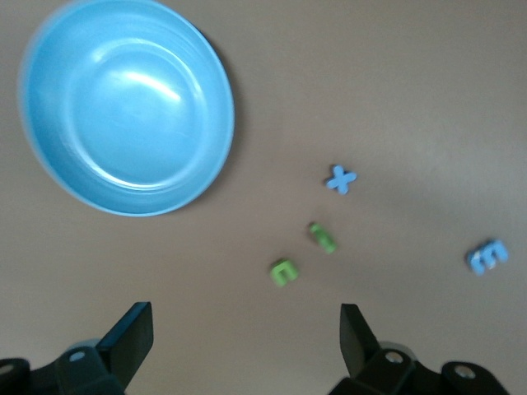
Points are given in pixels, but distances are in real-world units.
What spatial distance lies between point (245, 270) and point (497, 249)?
0.272 meters

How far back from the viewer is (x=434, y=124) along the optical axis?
31.4 cm

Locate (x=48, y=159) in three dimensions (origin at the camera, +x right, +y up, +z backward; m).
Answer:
(-0.213, 0.041, -0.309)

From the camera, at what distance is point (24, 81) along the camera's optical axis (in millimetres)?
288

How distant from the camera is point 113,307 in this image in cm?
37.5

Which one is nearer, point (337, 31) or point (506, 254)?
point (337, 31)

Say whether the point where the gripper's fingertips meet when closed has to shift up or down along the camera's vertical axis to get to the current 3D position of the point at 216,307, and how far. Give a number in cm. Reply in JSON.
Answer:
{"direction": "down", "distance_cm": 6.2}

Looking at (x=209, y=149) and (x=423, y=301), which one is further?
(x=423, y=301)

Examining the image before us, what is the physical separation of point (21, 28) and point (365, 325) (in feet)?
1.271

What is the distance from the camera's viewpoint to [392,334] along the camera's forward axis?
37.5cm

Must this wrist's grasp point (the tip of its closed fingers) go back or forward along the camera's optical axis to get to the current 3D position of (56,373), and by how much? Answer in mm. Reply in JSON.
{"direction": "back", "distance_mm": 67}

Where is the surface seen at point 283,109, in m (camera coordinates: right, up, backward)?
(0.017, 0.090, -0.314)

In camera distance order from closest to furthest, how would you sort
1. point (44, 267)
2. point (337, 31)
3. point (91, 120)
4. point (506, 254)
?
point (337, 31)
point (91, 120)
point (506, 254)
point (44, 267)

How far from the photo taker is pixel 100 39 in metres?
0.292

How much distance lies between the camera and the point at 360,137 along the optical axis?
0.319 m

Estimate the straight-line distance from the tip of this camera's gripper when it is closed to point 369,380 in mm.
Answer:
85

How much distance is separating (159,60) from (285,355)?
0.354m

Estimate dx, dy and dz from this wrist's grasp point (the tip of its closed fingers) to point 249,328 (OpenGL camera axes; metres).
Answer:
(-0.010, -0.088, -0.213)

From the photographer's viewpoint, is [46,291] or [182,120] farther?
[46,291]

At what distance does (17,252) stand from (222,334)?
25.4 centimetres

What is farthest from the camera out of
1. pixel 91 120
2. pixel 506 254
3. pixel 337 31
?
pixel 506 254

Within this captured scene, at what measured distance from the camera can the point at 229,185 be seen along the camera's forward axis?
335 mm

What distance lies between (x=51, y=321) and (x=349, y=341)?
396mm

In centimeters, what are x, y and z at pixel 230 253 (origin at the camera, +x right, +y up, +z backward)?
(-3.9, -5.9, -35.4)

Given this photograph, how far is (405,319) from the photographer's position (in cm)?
37.0

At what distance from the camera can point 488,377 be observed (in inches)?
3.68

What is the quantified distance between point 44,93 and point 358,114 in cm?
30.2
